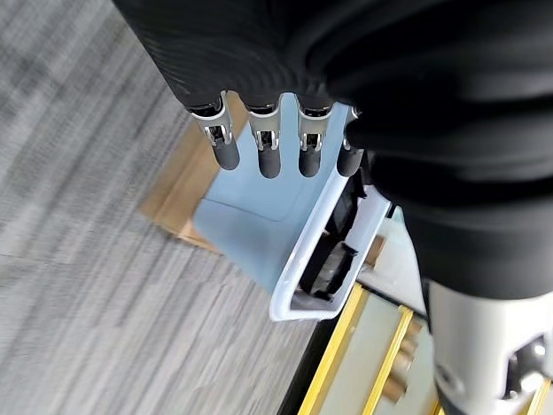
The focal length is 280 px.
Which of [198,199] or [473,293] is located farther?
[198,199]

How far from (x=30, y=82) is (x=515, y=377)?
22.90 inches

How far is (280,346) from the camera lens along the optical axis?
133.4 cm

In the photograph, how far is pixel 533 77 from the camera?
41mm

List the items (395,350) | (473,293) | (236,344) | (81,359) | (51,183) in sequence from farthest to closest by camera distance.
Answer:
(395,350) → (236,344) → (81,359) → (51,183) → (473,293)

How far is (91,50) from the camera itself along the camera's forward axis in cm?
45.5

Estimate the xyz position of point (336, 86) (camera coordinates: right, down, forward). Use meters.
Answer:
(0.014, -0.028, 0.066)

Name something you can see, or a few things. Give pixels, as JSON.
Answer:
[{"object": "box", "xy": [260, 213]}]

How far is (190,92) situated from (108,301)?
651mm

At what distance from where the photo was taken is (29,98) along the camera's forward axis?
419 mm

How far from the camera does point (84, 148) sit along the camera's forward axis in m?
0.49

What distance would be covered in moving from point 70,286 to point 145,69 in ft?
1.41

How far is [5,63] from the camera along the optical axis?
15.31 inches

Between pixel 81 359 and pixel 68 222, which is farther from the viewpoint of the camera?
pixel 81 359

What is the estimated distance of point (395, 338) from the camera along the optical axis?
1.43 metres

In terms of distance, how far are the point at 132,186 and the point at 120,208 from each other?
5.0cm

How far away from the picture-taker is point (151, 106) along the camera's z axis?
549 mm

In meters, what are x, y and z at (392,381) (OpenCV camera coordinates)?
(0.612, 0.922, 1.407)
